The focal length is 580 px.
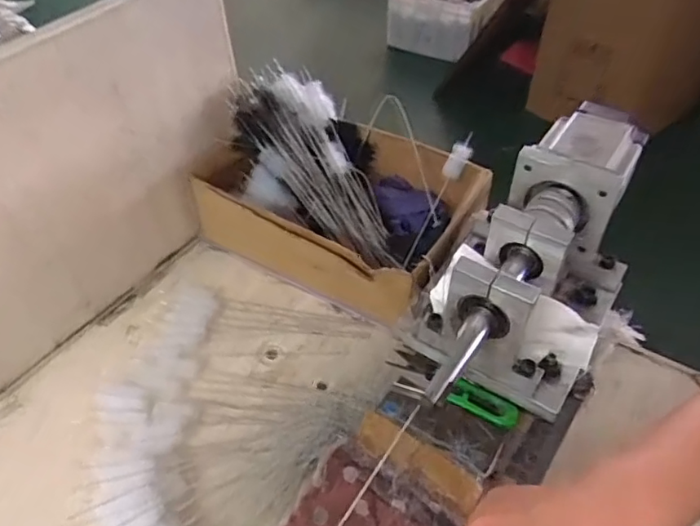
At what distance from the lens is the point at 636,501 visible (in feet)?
1.032

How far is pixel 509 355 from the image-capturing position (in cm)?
43.5

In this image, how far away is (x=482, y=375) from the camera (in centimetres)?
47.0

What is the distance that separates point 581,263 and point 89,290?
0.484m

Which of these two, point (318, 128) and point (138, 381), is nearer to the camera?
point (138, 381)

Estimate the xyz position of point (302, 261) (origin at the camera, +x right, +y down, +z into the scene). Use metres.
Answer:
(-0.049, -0.001, 0.593)

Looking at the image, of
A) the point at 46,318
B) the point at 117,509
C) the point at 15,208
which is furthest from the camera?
the point at 46,318

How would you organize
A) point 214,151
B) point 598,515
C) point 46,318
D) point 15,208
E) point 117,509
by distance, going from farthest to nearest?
1. point 214,151
2. point 46,318
3. point 15,208
4. point 117,509
5. point 598,515

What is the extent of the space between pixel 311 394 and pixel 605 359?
0.928 ft

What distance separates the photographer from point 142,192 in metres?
0.621

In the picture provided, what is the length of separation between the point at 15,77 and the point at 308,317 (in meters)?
0.334

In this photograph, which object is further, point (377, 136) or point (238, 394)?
point (377, 136)

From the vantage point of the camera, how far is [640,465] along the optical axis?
331 mm

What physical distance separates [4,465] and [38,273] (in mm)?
168

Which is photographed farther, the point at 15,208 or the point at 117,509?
the point at 15,208

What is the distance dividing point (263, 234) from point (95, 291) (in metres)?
0.186

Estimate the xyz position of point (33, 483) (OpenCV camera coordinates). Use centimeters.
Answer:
(-26.0, 18.0, 47.4)

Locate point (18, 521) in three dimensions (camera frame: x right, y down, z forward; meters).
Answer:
(-0.260, 0.202, 0.452)

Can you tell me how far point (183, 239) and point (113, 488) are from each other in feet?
1.058

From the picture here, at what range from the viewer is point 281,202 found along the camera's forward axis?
649 mm

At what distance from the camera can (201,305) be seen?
0.604m

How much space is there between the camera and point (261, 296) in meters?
0.629

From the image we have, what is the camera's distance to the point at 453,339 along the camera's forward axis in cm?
46.2
